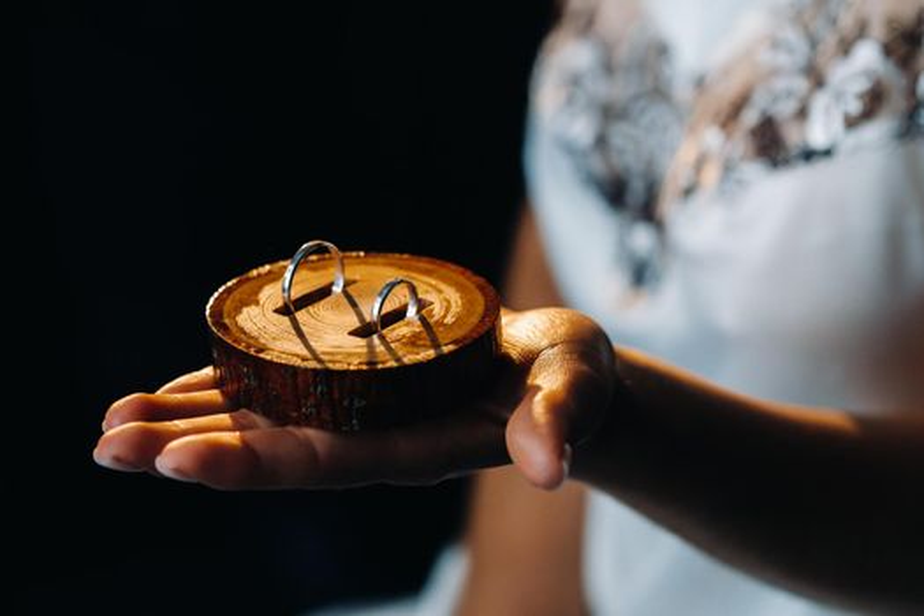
Input: What distance is the wood slice @ (351,347) from the camera at?
Output: Measured from the camera, the wood slice @ (351,347) is 51.9 cm away.
Input: Depth check: which is nearer the camera, the spot at (806,523) or the spot at (703,37)?
Output: In this photo, of the spot at (806,523) and the spot at (703,37), the one closer to the camera is the spot at (806,523).
Input: So how far away from us is the spot at (696,51) in this picture?
Output: Judging by eye, the spot at (696,51) is 69.4 cm from the camera.
Input: Is the spot at (824,39) more distant from the camera than 32 cm? Reply YES or NO.
Output: YES
Input: How far is the wood slice @ (351,347) from the spot at (806,523)?
Output: The Euclidean distance from the wood slice @ (351,347) to the spot at (806,523) measures 18.5 cm.
Input: The spot at (703,37) and the spot at (824,39): distance?
Output: As the crow flies, the spot at (703,37) to the spot at (824,39) is 7.4 cm.
